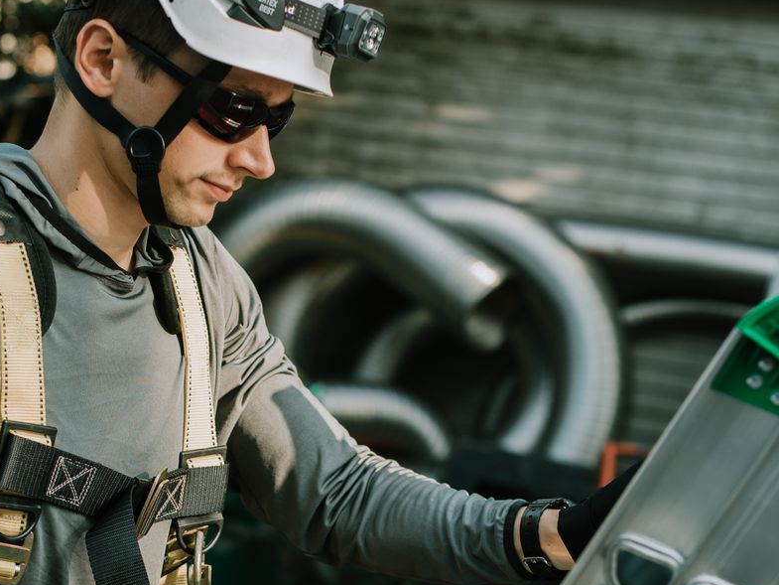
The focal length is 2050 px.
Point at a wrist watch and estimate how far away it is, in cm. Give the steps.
Location: (532, 539)
Opposite edges: (537, 578), (541, 501)
Size in the image = √((541 - 537)² + (578 - 501)²) = 77 px
Physical size ≈ 6.8 cm
Depth = focal length × physical size / size in the image = 2050 × 6.8 / 77 = 181.0 cm
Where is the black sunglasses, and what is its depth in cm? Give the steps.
Location: (223, 102)
Opposite edges: (118, 33), (278, 133)
Size in the image = √((278 - 118)² + (133 - 33)²) = 189 px
Physical size ≈ 15.9 cm
Depth = focal length × physical size / size in the image = 2050 × 15.9 / 189 = 172.5 cm
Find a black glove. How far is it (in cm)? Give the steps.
Location: (591, 513)
Opposite edges: (564, 543), (638, 464)
Size in the image = √((638 - 564)² + (543 - 464)²) = 108 px
Physical size ≈ 9.3 cm
Depth = focal length × physical size / size in the image = 2050 × 9.3 / 108 = 176.5 cm
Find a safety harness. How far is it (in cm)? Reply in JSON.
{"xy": [110, 527], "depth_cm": 173.5}
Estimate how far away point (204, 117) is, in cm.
171.6
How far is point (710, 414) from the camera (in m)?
1.29
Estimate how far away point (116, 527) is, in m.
1.74
